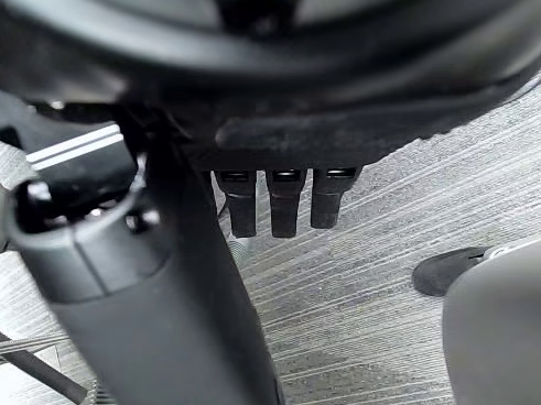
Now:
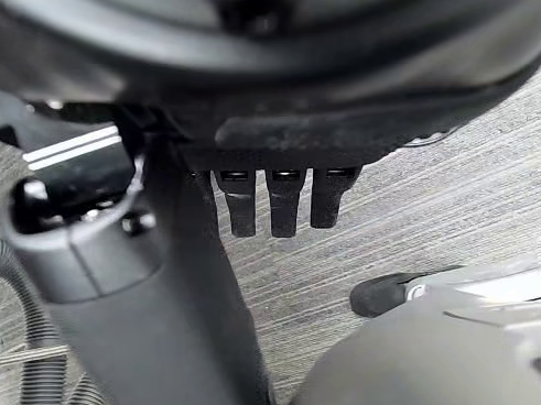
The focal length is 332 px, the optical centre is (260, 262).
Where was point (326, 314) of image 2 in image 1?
[386, 293]
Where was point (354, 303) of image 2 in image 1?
[418, 281]
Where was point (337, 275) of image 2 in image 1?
[398, 252]
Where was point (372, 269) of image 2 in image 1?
[438, 244]
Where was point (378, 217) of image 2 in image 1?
[444, 188]
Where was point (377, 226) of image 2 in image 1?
[443, 198]
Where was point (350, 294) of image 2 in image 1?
[414, 272]
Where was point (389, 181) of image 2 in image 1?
[457, 148]
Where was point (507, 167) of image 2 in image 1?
out of view
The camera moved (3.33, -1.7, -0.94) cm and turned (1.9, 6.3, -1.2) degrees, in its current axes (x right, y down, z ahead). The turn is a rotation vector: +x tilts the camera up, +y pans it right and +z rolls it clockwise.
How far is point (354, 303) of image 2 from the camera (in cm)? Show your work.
Same point in image 1: (418, 281)
Lens distortion: small
Without the rotation = (418, 281) rotated by (-1.9, -6.3, 1.2) degrees = (375, 294)
Parallax in x = 375 − 354 = 21 px
Pixels from centre = 375 − 260 = 115 px
Depth = (focal length × move right − pixels from centre × move ahead) ÷ parallax = (332 × 3.33 − 115 × (-0.94)) ÷ 21 = (1105.56 − (-108.1)) ÷ 21 = 1213.66 ÷ 21 = 57.8 cm
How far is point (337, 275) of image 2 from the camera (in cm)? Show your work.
Same point in image 1: (398, 252)
Lens distortion: small
Without the rotation = (398, 252) rotated by (-1.9, -6.3, 1.2) degrees = (357, 266)
Parallax in x = 357 − 337 = 20 px
Pixels from centre = 357 − 260 = 97 px
Depth = (focal length × move right − pixels from centre × move ahead) ÷ parallax = (332 × 3.33 − 97 × (-0.94)) ÷ 20 = (1105.56 − (-91.18)) ÷ 20 = 1196.74 ÷ 20 = 59.8 cm
